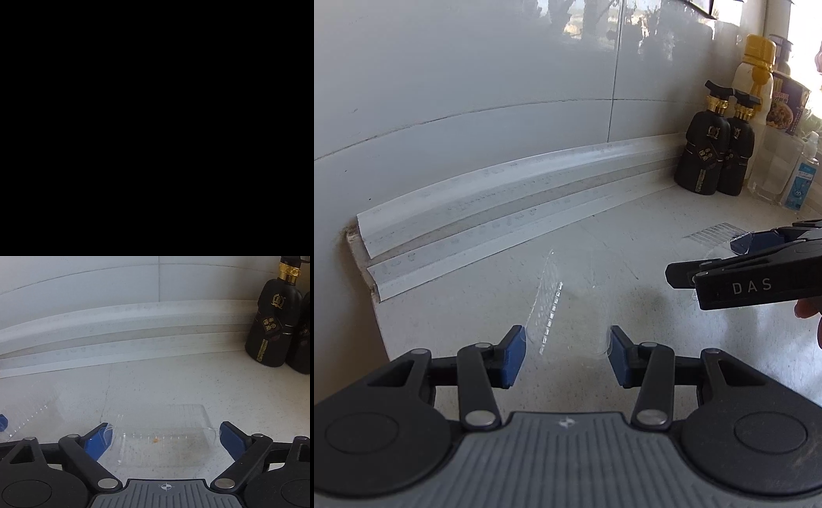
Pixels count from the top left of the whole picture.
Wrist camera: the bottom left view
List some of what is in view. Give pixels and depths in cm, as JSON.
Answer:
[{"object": "white trim strip", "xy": [113, 331], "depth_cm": 26.3}]

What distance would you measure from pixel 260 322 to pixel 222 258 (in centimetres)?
10.0

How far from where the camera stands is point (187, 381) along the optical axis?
23.1cm

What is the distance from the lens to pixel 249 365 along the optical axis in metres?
0.249

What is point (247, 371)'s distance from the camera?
24.0 cm

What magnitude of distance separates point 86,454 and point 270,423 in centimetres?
18.2

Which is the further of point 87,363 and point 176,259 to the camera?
point 87,363

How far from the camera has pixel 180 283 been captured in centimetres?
24.2

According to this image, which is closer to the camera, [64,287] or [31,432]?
[31,432]

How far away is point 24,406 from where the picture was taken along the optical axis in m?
0.208

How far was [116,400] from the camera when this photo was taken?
213 millimetres

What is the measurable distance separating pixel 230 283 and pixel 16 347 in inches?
12.88

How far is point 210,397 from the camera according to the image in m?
0.212

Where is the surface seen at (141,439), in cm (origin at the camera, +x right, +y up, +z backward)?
(-1.3, -5.2, -17.9)

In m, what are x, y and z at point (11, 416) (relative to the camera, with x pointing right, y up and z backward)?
(-0.178, -0.042, -0.197)

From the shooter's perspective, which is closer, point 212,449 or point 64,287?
point 212,449

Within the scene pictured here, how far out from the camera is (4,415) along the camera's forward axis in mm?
197

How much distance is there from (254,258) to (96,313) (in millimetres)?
237
